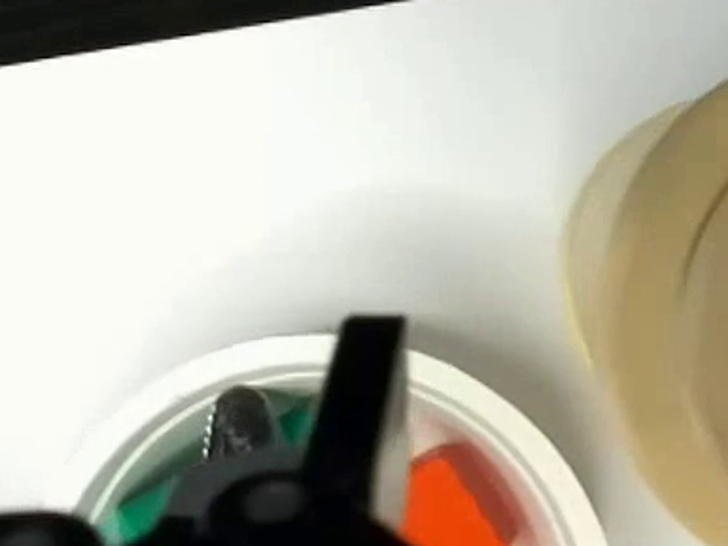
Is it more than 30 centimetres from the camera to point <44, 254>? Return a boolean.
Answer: True
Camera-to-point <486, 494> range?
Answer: 38.3 centimetres
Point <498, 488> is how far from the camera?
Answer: 38.5 centimetres
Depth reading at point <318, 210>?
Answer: 41.7 centimetres
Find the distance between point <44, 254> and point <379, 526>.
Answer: 32.8 centimetres
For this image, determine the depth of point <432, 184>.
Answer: 41.3 centimetres
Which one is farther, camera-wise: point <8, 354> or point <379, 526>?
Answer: Point <8, 354>
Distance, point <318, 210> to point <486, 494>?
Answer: 9.8 centimetres
